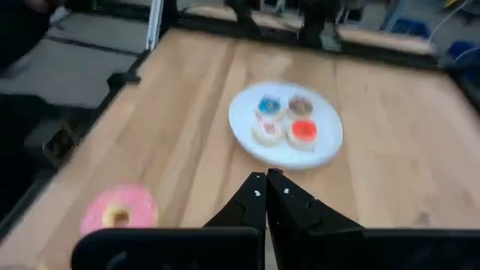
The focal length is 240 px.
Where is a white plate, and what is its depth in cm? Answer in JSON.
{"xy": [287, 157], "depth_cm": 37.4}
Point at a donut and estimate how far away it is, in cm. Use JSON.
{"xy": [122, 208], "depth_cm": 28.1}
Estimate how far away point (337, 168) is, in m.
0.382
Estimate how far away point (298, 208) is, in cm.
6.7
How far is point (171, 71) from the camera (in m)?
0.510
